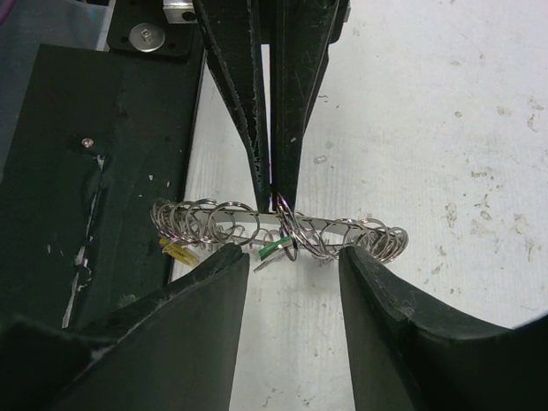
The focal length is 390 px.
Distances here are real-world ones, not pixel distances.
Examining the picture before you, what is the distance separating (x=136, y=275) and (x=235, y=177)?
10.6cm

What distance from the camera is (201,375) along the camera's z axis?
89mm

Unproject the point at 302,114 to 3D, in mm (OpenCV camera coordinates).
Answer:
(10, -31, 131)

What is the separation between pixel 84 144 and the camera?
31.3 centimetres

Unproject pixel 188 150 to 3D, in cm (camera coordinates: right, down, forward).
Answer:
(-7.0, -4.6, 32.4)

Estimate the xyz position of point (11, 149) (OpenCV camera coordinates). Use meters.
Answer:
(-0.205, -0.044, 0.311)

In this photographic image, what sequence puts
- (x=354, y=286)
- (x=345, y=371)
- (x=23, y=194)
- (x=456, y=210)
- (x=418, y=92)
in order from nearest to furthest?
(x=354, y=286), (x=345, y=371), (x=23, y=194), (x=456, y=210), (x=418, y=92)

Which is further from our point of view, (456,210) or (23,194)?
(456,210)

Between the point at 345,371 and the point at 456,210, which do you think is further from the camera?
the point at 456,210

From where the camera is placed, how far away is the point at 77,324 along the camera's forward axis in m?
0.28

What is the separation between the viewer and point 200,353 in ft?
0.28

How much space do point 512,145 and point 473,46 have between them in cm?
11.2

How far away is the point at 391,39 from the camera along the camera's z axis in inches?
14.61

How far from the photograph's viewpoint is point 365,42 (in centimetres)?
36.7

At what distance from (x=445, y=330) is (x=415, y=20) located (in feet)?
1.30

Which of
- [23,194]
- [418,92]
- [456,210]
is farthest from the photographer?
[418,92]

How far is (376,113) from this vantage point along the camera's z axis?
345mm

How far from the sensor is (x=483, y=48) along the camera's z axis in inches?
14.86

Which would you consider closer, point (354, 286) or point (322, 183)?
point (354, 286)

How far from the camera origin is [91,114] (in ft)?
1.06

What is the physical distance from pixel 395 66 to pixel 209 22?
0.956 feet

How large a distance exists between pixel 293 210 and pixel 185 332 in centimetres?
8.2

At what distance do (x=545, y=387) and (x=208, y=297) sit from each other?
7.6cm
